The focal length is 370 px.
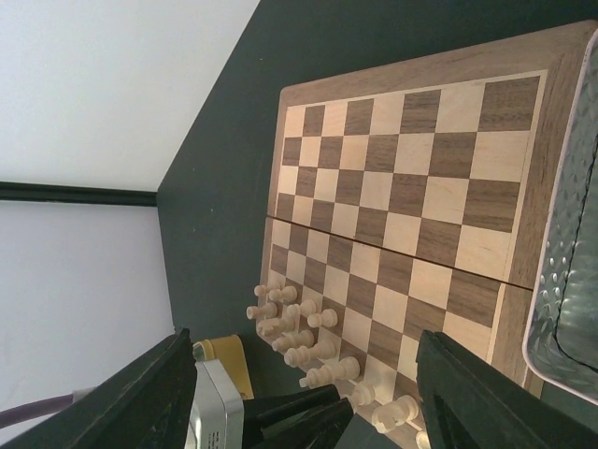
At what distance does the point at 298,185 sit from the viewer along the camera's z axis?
14.67 inches

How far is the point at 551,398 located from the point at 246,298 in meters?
0.367

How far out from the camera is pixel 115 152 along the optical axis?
2.500 ft

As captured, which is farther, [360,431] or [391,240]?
[360,431]

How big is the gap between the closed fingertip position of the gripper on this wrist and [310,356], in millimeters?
230

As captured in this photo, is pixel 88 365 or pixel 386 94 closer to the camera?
pixel 386 94

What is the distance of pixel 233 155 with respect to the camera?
0.548 meters

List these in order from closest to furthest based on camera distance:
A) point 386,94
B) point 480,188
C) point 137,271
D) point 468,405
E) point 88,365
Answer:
point 468,405 < point 480,188 < point 386,94 < point 88,365 < point 137,271

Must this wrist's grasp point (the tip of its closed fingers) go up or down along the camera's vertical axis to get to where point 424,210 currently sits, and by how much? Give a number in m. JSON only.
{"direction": "up", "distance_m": 0.044}

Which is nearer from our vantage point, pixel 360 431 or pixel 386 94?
pixel 386 94

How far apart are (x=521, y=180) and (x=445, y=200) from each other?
0.157 ft

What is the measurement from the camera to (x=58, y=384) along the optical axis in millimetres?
666

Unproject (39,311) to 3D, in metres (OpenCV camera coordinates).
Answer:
(-0.496, 0.166, 0.702)

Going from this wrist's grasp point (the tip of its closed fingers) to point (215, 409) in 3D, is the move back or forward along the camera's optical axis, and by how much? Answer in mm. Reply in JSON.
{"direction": "forward", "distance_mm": 71}

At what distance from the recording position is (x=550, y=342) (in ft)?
0.661

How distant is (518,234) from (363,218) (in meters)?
0.119

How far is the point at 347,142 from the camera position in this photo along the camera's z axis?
317 millimetres

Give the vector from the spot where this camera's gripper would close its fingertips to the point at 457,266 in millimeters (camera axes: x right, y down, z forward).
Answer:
(102, -7, 139)

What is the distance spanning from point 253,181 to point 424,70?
28.4 cm

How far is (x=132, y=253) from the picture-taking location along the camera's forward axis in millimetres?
850

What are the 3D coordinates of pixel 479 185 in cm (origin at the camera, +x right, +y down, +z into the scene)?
(11.4, -2.5, 22.4)

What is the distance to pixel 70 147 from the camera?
2.333 feet

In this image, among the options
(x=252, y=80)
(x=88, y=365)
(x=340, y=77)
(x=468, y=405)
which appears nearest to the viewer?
(x=468, y=405)

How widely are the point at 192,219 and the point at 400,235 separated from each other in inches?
19.34

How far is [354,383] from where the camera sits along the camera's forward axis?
306 mm

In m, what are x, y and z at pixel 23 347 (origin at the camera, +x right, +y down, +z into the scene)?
(-0.499, 0.224, 0.664)

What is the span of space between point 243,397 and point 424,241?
33.9cm
